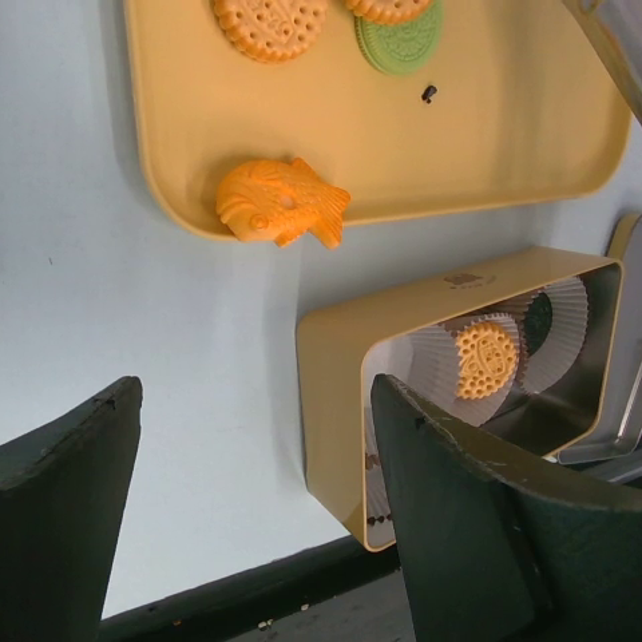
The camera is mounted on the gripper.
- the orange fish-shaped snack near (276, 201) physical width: 3.3 cm
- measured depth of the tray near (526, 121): 28.9 cm
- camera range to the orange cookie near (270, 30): 19.5 cm
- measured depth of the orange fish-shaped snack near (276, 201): 20.2 cm
